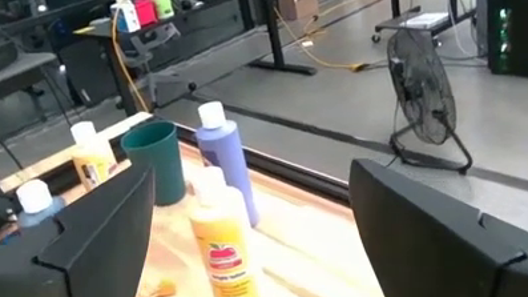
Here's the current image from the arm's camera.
(1) In a mirror-image copy of the picture, is the white cap near <33, 195> farther left than the yellow-and-red bottle near <217, 219>?
Solution: No
(2) Suppose the robot is aiming for the yellow-and-red bottle near <217, 219> but is positioned above the white cap near <33, 195> by mistake. To fix this, should it move right or left?
Solution: Right
